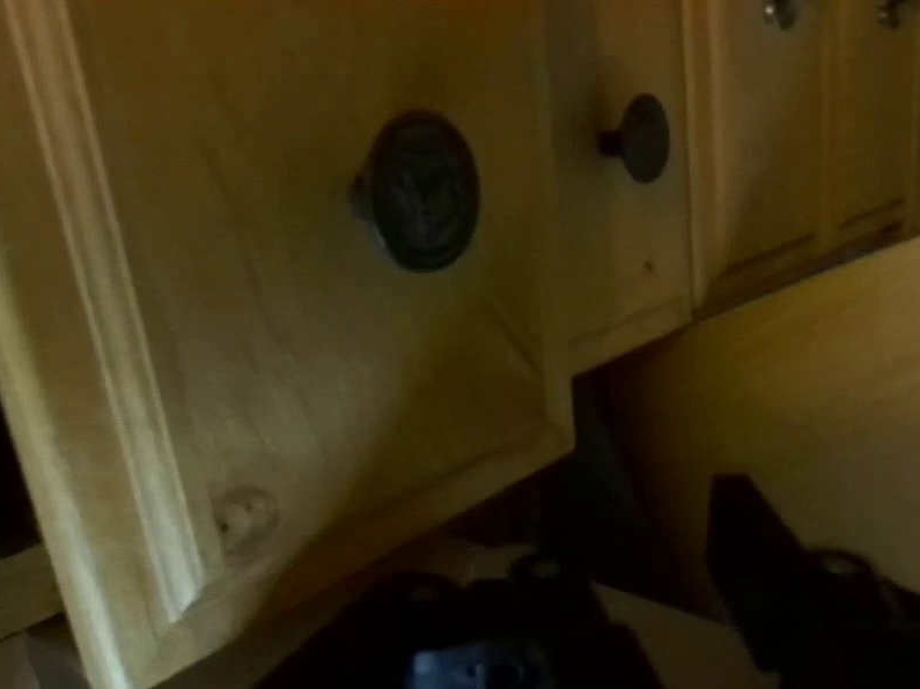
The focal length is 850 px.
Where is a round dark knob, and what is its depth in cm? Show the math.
Position in the image: (424, 191)
Endpoints: (379, 133), (465, 249)
Size in the image = √((465 − 379)² + (249 − 133)²) = 144 px
Actual size ≈ 2.9 cm
Distance = focal length × actual size / size in the image = 850 × 2.9 / 144 = 17.1 cm
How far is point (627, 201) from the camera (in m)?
0.341
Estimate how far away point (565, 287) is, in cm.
32.0
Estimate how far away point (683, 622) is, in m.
0.195
